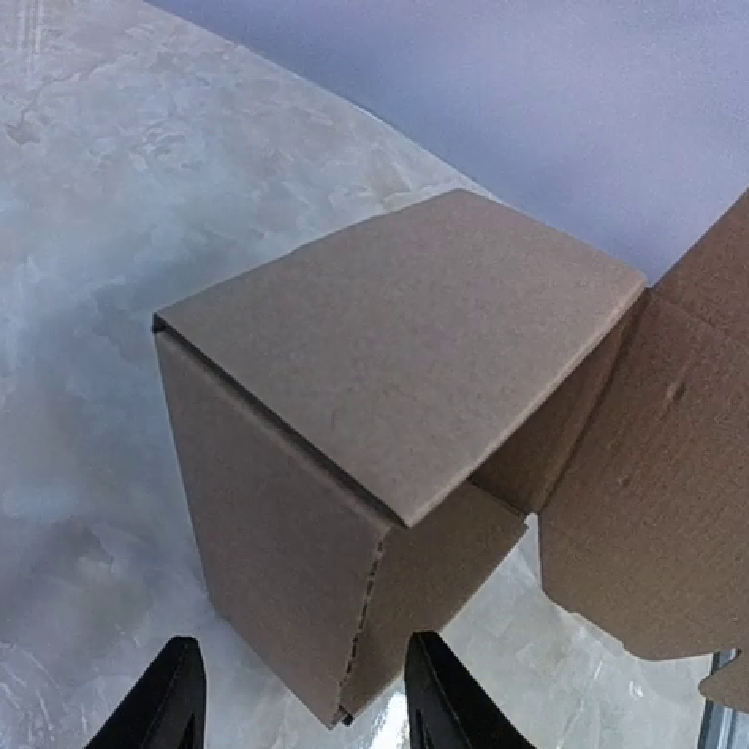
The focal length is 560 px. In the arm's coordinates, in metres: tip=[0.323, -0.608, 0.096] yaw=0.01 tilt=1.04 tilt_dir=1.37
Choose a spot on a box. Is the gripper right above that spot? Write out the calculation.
Box: pixel (447, 371)
Spot straight below the gripper: (217, 671)
Gap right in the image: about 0.013 m
Gap up in the image: about 0.042 m
Image right, in the arm's axes = (cos(yaw), sin(yaw)) = (cos(0.01), sin(0.01)) = (1.000, 0.010)
Image up, in the arm's axes = (-sin(yaw), cos(yaw)) = (-0.010, 1.000)
Move = gap right * image right + gap up * image up = 0.013 * (1.000, 0.010) + 0.042 * (-0.010, 1.000) = (0.013, 0.042) m
New position = tip + move = (0.323, -0.608) + (0.013, 0.042) = (0.336, -0.566) m
Length of the move = sqrt(0.013^2 + 0.042^2) = 0.044 m
Lined up (within 0.02 m)? 0.044 >= 0.02, so no
